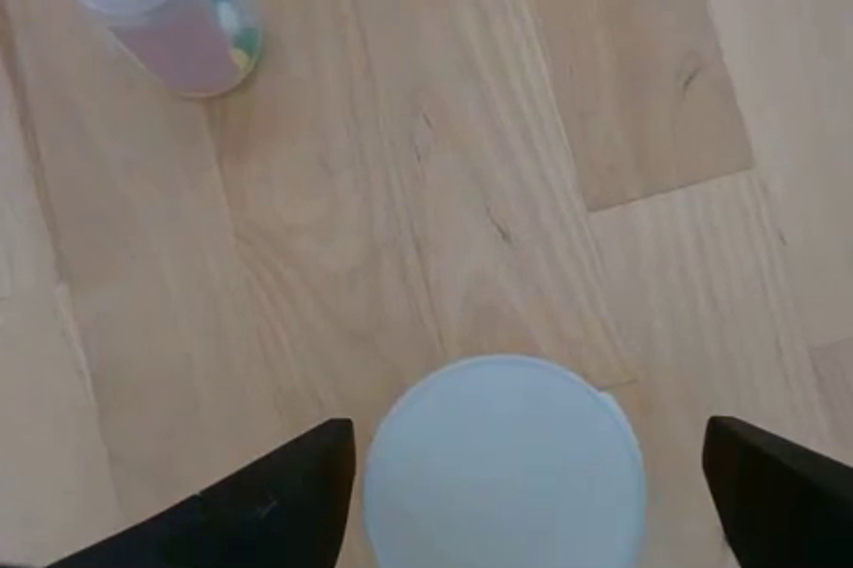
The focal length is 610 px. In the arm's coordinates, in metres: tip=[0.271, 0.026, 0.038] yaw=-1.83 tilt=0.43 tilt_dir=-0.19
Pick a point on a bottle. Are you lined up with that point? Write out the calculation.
Bottle: at (190, 36)
Going straight down, the gripper lands at: (528, 439)
Gap right in the picture ≈ -0.075 m
Gap up in the picture ≈ 0.089 m
Picture right, in the arm's axes = (cos(yaw), sin(yaw)) = (cos(-1.83), sin(-1.83)) = (-0.256, -0.967)
Picture up, in the arm's axes = (-sin(yaw), cos(yaw)) = (0.967, -0.256)
Move = gap right · picture right + gap up · picture up = -0.075 · (-0.256, -0.967) + 0.089 · (0.967, -0.256) = (0.105, 0.050) m
Target = tip + move = (0.271, 0.026) + (0.105, 0.050) = (0.376, 0.076) m
Distance to move = √(0.105² + 0.050²) = 0.116 m
Lined up (within 0.02 m)? 0.116 ≥ 0.02, so no
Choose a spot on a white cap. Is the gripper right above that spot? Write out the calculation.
White cap: at (507, 480)
Going straight down, the gripper lands at: (528, 439)
Gap right in the picture ≈ -0.005 m
Gap up in the picture ≈ -0.004 m
Picture right, in the arm's axes = (cos(yaw), sin(yaw)) = (cos(-1.83), sin(-1.83)) = (-0.256, -0.967)
Picture up, in the arm's axes = (-sin(yaw), cos(yaw)) = (0.967, -0.256)
Move = gap right · picture right + gap up · picture up = -0.005 · (-0.256, -0.967) + (-0.004) · (0.967, -0.256) = (-0.003, 0.006) m
Target = tip + move = (0.271, 0.026) + (-0.003, 0.006) = (0.268, 0.032) m
Distance to move = √((-0.003)² + 0.006²) = 0.007 m
Lined up (within 0.02 m)? 0.007 < 0.02, so yes
